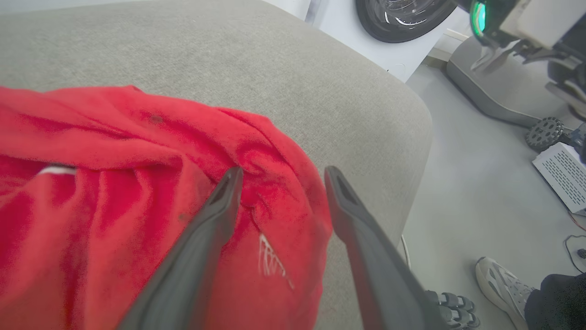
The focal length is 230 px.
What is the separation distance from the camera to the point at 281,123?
230 millimetres

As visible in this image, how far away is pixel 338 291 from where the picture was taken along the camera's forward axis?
148 mm

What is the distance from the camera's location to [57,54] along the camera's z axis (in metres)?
0.20

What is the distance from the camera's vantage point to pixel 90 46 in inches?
8.49

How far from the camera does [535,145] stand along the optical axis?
4.344ft

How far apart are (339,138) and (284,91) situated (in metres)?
0.09

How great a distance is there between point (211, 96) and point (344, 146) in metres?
0.15

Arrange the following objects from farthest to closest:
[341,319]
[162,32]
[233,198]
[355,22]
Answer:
[355,22] > [162,32] > [341,319] > [233,198]

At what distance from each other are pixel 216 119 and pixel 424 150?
0.998ft

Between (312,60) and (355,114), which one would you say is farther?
(312,60)

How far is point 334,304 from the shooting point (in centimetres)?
14.3

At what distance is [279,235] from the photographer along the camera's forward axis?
0.10 meters

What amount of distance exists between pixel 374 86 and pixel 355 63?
0.06m

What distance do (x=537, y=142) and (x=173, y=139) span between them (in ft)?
6.65

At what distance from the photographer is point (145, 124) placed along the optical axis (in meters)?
0.10

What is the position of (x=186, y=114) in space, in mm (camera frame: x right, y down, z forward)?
(-47, -19, 99)

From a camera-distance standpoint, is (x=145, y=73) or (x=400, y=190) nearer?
(x=145, y=73)

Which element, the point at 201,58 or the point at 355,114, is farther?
the point at 355,114

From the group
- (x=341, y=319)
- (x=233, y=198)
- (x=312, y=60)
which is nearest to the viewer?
(x=233, y=198)

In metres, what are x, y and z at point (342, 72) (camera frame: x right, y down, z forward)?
(0.082, -0.136, 0.357)

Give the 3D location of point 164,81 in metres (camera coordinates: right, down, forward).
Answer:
(-0.122, -0.073, 0.211)

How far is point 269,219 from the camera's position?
10.3cm

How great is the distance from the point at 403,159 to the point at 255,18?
0.35 m
